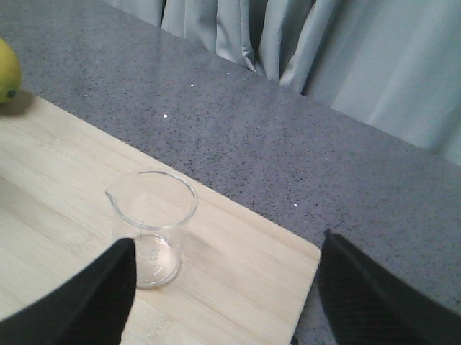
> Quick one: fingertip distance to the lemon near (10, 68) in centimetres? Digits only.
30.0
